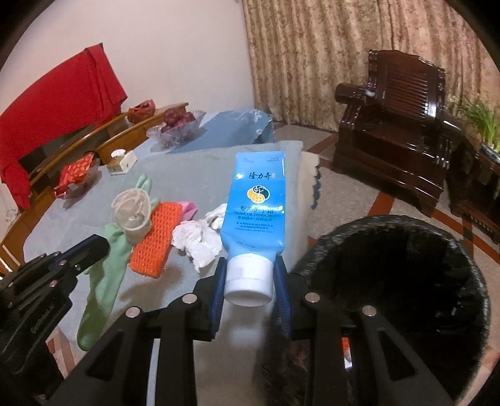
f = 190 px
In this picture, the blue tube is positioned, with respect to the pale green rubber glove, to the right.
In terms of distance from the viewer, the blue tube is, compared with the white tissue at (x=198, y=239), closer.
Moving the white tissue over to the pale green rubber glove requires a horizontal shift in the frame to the left.
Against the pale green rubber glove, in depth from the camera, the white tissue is farther.
